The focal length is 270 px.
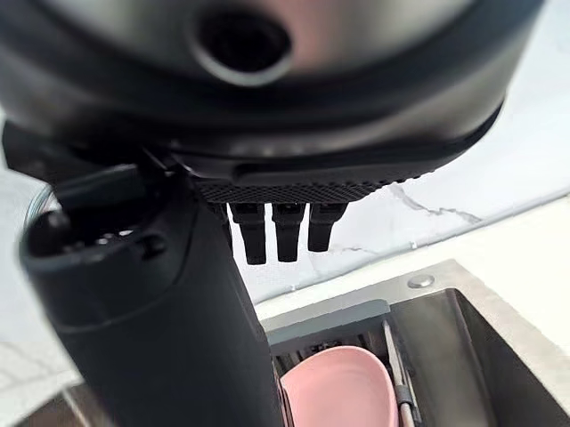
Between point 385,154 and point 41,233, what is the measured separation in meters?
0.073

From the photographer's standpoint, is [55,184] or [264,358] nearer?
[55,184]

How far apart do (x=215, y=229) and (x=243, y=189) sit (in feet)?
0.056

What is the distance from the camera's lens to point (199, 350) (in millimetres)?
61

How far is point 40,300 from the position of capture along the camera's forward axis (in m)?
0.049

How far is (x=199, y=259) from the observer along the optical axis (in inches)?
2.35

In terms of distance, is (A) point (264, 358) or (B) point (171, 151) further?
(A) point (264, 358)

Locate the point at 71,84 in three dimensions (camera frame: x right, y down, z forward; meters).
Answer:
(-0.036, -0.023, 0.045)

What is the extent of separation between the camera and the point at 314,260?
474 millimetres

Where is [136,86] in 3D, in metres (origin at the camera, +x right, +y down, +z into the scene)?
(-0.026, -0.024, 0.047)

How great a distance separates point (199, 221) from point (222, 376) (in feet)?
0.126

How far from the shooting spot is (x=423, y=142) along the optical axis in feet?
0.206

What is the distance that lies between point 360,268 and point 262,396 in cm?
40.9

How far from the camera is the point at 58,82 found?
4.5cm

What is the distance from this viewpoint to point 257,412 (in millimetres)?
79

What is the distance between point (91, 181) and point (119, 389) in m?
0.044

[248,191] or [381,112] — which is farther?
[248,191]

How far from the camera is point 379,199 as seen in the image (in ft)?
1.350

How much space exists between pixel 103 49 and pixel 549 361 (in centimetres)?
23.6

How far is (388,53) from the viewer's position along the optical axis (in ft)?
0.154

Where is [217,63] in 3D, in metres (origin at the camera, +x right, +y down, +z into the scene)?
(-0.011, -0.028, 0.046)
